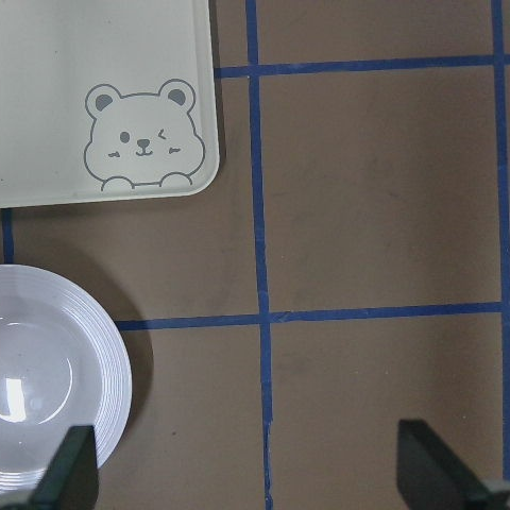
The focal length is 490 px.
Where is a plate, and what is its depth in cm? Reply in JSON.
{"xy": [24, 355], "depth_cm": 47.5}
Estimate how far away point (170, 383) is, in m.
0.482
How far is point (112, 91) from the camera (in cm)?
46.9
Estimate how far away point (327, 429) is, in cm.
48.4
